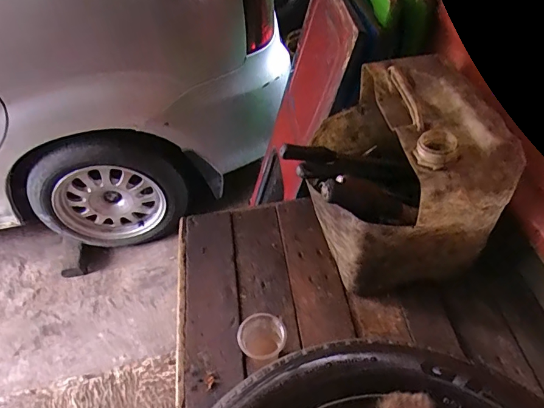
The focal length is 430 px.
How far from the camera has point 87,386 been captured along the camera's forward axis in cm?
133.4

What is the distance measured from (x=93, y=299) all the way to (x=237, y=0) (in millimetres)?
1181

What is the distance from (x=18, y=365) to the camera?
4.925 ft

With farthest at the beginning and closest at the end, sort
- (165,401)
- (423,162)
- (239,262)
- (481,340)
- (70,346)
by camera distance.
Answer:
(70,346)
(165,401)
(239,262)
(481,340)
(423,162)

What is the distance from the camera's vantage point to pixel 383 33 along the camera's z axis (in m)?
0.802

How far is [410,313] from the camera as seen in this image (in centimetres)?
76.2

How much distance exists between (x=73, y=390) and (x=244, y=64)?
1163 mm

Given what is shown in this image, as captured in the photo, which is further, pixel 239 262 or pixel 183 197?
pixel 183 197

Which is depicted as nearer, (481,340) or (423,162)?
(423,162)

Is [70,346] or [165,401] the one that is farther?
[70,346]

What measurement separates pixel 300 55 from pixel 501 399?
2.845ft

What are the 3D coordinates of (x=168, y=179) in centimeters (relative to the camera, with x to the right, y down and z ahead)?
(-39.0, -9.1, 162.3)

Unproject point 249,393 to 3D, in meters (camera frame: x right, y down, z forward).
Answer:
(-0.026, 0.225, 0.510)

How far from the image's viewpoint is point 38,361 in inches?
59.12

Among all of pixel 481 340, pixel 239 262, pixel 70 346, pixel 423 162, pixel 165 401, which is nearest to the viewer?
pixel 423 162

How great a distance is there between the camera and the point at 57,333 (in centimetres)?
158.8

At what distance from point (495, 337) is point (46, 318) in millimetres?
1531

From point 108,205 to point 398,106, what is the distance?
4.154 feet

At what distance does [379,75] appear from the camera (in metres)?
0.709

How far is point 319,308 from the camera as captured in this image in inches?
30.45

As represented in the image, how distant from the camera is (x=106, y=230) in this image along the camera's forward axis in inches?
68.52

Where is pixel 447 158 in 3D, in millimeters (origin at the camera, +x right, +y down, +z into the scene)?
(239, -62, 583)

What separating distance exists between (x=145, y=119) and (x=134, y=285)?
25.98 inches
